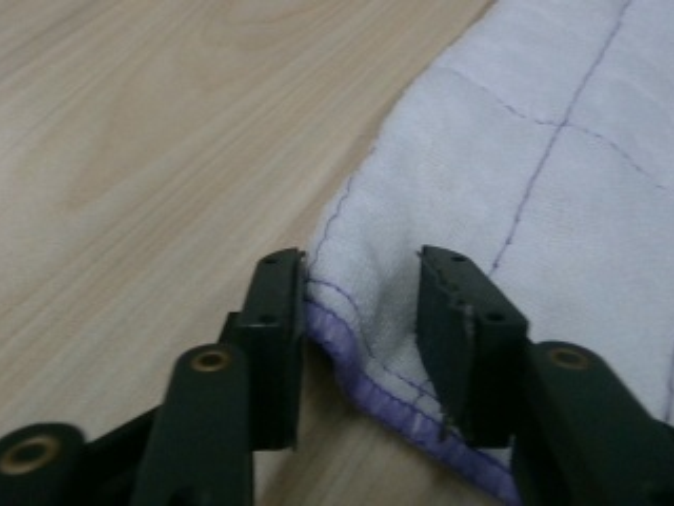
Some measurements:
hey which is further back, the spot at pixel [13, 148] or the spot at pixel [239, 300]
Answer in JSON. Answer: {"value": "spot at pixel [13, 148]"}
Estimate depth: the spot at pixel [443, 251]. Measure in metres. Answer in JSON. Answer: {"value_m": 0.096}
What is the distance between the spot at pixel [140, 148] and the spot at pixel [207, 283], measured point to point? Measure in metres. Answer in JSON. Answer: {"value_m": 0.051}
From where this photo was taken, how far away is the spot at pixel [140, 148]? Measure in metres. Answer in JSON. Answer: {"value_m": 0.136}
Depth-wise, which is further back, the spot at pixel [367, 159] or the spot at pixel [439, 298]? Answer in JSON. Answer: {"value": "spot at pixel [367, 159]"}
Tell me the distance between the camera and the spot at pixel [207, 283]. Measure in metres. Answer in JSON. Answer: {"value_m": 0.117}
